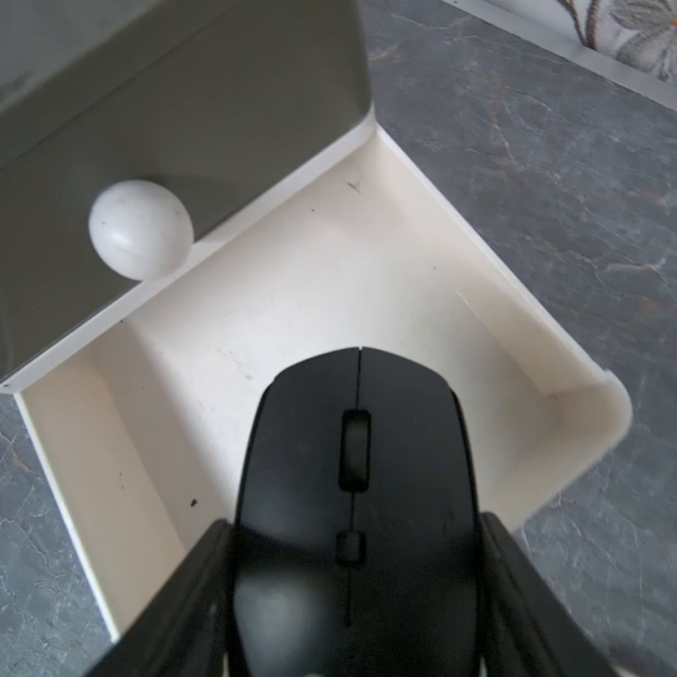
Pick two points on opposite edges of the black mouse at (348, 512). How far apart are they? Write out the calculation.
True size ~ 5.2 cm
Edge pixels: (236, 511), (477, 514)
Size in the image = sqrt((477 - 236)**2 + (514 - 511)**2) = 241 px
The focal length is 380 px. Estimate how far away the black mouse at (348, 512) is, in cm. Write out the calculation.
Depth = focal length * true size / size in the image = 380 * 5.2 / 241 = 8.2 cm
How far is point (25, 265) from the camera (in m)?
0.115
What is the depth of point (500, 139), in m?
0.310
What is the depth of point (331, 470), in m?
0.086
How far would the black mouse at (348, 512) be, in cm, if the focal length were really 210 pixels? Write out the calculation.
Depth = focal length * true size / size in the image = 210 * 5.2 / 241 = 4.5 cm
